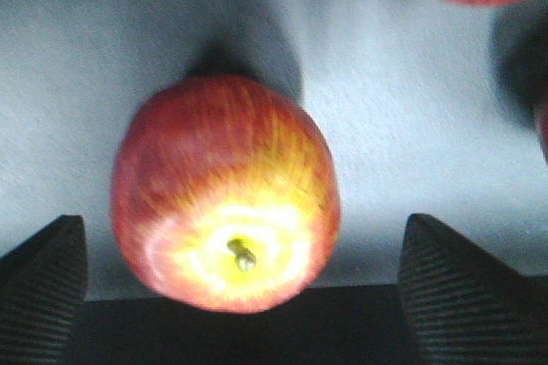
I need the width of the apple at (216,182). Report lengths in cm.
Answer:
6.8 centimetres
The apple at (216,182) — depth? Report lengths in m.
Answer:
0.136 metres
